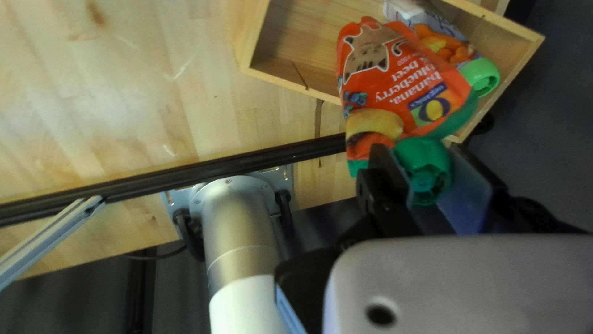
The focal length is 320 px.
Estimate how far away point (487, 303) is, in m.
0.069
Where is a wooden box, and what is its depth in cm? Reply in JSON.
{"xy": [287, 37], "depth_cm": 34.4}
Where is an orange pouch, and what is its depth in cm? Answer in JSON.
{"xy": [404, 89], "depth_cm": 19.3}
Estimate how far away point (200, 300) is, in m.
0.813
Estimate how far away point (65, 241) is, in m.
0.461
